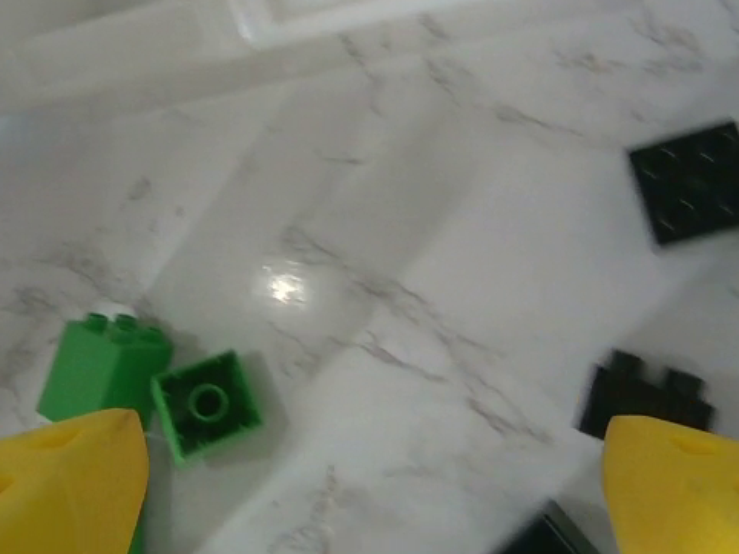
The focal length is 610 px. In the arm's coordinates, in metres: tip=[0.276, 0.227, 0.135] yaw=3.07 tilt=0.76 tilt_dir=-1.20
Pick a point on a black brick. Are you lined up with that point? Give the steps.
Black brick: at (543, 550)
Where the gripper would land if lowered straight down: (511, 399)
Error right in the picture ≈ 0.011 m
Error up in the picture ≈ -0.039 m
Picture right, in the arm's axes = (cos(yaw), sin(yaw)) = (cos(3.07), sin(3.07)) = (-0.997, 0.072)
Picture up, in the arm's axes = (-sin(yaw), cos(yaw)) = (-0.072, -0.997)
Move = error right · picture right + error up · picture up = 0.011 · (-0.997, 0.072) + (-0.039) · (-0.072, -0.997) = (-0.008, 0.040) m
Goal = tip + move = (0.276, 0.227) + (-0.008, 0.040) = (0.268, 0.267) m
Distance to move = √((-0.008)² + 0.040²) = 0.041 m
Lined up (within 0.02 m)? 0.041 ≥ 0.02, so no
